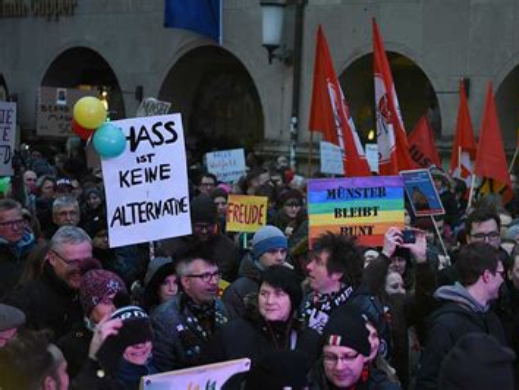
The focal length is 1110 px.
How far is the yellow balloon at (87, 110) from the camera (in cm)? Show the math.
Edges: (72, 112), (107, 112)
Physical span ≈ 25.3 cm
Apparent span = 107 - 72 = 35 px
Depth = focal length * physical span / apparent span = 1110 * 25.3 / 35 = 802.4 cm
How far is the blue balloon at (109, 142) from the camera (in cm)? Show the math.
Edges: (108, 121), (108, 158)
Physical span ≈ 22.3 cm
Apparent span = 158 - 121 = 37 px
Depth = focal length * physical span / apparent span = 1110 * 22.3 / 37 = 669.0 cm
